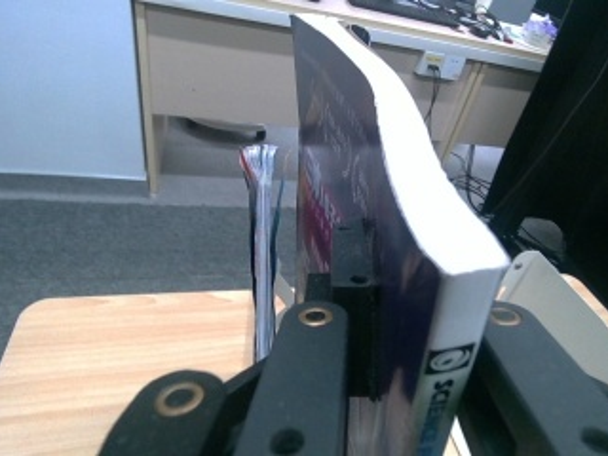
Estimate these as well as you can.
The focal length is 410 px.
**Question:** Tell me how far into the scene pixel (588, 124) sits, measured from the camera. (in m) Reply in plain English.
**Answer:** The camera is separated from pixel (588, 124) by 1.29m.

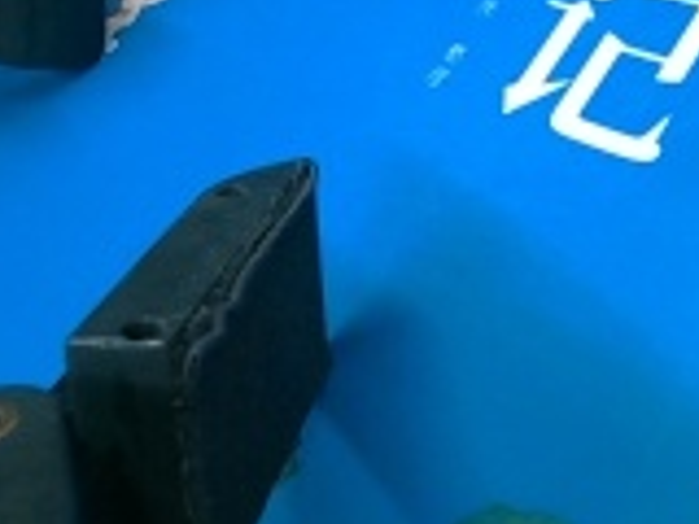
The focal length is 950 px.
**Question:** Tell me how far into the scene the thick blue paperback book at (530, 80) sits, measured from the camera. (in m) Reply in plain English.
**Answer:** The camera is separated from the thick blue paperback book at (530, 80) by 0.10m.

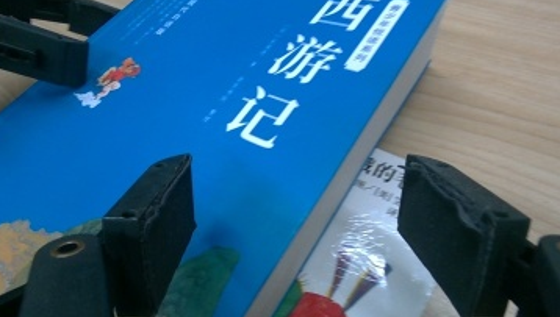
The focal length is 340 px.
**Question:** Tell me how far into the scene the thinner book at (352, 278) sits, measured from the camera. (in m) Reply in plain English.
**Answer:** The camera is separated from the thinner book at (352, 278) by 0.12m.

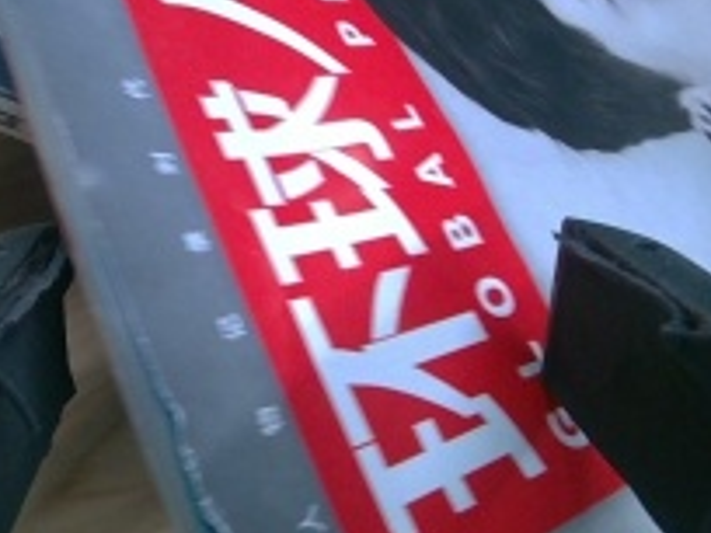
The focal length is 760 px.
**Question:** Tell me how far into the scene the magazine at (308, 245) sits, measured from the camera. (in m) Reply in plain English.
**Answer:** The camera is separated from the magazine at (308, 245) by 0.09m.

